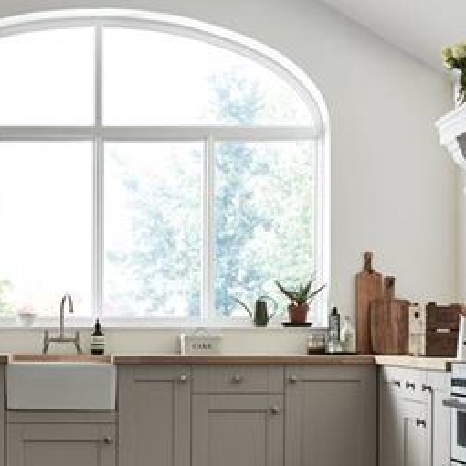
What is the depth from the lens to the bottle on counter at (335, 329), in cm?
699.6
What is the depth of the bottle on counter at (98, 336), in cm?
711.3
